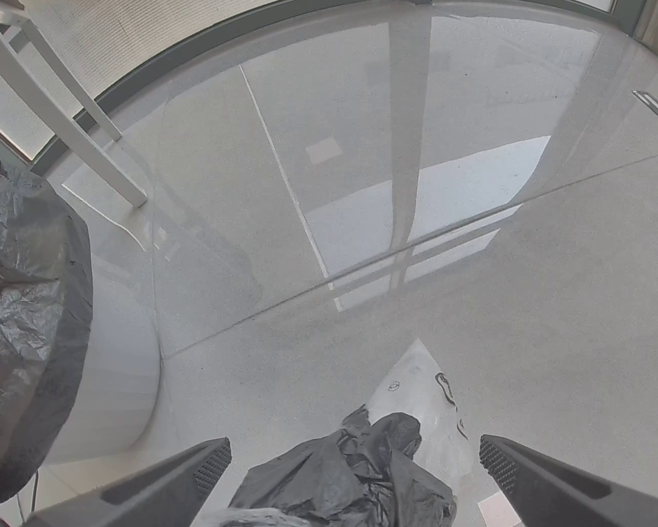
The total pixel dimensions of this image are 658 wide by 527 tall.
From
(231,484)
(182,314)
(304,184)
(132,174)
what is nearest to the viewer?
(231,484)

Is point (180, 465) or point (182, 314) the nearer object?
point (180, 465)

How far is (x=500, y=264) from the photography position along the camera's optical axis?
21.4 cm

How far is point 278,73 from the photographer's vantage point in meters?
0.49

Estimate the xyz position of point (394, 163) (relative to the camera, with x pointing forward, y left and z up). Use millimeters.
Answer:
(295, -73, 117)

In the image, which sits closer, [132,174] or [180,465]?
[180,465]

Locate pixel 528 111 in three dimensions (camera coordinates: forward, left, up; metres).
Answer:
(0.311, -0.289, 0.243)

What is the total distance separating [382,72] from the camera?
1.355 ft

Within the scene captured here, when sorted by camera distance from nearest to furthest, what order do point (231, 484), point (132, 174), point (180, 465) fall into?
point (180, 465) < point (231, 484) < point (132, 174)

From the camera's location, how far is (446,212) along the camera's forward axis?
25.1 cm

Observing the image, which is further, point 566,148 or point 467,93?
point 467,93

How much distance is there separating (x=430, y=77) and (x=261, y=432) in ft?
1.78

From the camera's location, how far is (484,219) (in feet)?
0.78

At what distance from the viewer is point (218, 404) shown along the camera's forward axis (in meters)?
0.21

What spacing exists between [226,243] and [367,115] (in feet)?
0.84

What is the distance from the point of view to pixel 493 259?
217mm

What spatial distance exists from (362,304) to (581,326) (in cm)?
20.5

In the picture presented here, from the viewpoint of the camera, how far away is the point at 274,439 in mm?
185

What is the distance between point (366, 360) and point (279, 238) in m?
0.15

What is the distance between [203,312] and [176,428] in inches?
4.71

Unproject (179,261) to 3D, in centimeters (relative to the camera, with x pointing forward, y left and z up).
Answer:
(29.6, 17.9, 0.7)

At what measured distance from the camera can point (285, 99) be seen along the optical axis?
421 mm

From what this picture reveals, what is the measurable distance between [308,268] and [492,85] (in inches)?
16.97
